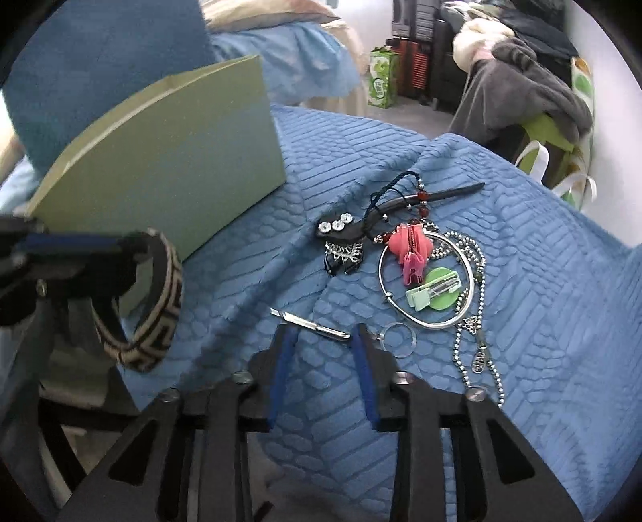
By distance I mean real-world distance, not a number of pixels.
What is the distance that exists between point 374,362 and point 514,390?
0.107 meters

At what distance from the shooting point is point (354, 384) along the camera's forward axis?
0.379ft

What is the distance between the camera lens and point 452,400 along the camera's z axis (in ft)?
0.216

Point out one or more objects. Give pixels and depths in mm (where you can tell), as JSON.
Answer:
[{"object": "key ring", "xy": [317, 327]}, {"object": "box", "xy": [169, 168], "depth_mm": 115}, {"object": "blue quilt", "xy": [542, 300]}]

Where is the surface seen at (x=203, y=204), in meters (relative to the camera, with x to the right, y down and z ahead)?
(-0.078, -0.043, 0.150)

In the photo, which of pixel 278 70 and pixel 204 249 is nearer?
pixel 204 249

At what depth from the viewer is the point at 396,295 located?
0.139 m

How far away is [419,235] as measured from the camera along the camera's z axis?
13.1 centimetres

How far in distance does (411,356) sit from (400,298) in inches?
1.37

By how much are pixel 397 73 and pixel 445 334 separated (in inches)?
60.85

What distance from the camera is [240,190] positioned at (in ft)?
0.558

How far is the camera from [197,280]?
6.16 inches

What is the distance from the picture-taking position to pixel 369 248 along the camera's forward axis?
15.5 centimetres

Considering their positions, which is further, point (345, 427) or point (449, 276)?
point (449, 276)

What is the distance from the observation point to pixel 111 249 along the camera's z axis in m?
0.063

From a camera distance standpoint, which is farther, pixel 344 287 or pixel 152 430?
pixel 344 287

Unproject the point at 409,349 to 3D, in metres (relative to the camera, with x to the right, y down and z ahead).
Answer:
(0.049, 0.044, 0.123)

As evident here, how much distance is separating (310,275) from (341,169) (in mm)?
112
